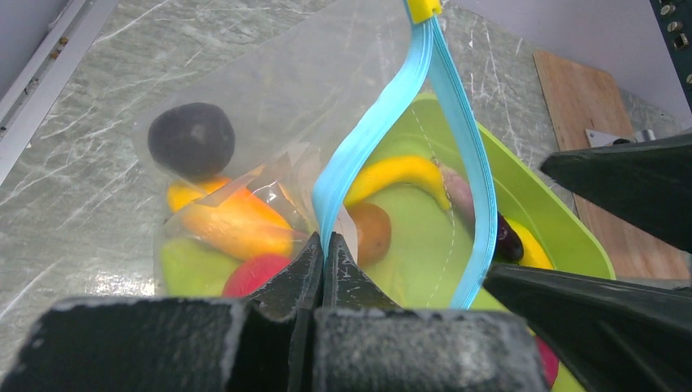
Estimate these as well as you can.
Operator: Checking: how far is the spot at pixel 519,37 from my camera right now?
Robot: about 70.0 centimeters
Operator: The spot at pixel 552,47 or the spot at pixel 614,237, farther from camera?
Robot: the spot at pixel 552,47
Operator: Given the spot at pixel 130,107 and the spot at pixel 284,86, return the one farther from the camera.
Robot: the spot at pixel 284,86
Operator: Distance of the spot at pixel 614,237 relative to the spot at pixel 126,122?
Robot: about 71.0 centimeters
Operator: Distance of the spot at pixel 657,193 relative to the spot at pixel 130,107?
Robot: about 43.5 centimeters
Operator: How far does the camera sit from the spot at pixel 126,122?
Robot: about 36.2 centimeters
